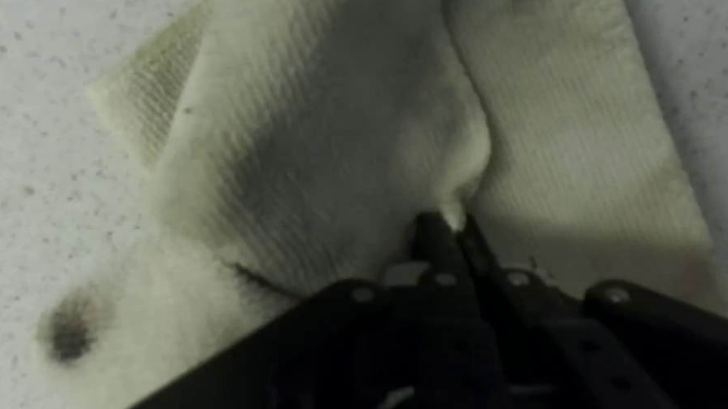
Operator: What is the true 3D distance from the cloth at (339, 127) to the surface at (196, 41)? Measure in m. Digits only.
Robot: 0.046
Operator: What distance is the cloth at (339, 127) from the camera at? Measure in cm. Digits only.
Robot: 14.2
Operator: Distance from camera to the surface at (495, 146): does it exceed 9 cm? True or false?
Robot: true
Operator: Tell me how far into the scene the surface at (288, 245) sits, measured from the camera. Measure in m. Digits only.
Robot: 0.142
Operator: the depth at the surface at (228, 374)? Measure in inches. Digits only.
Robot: 3.9
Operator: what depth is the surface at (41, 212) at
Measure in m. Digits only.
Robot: 0.186
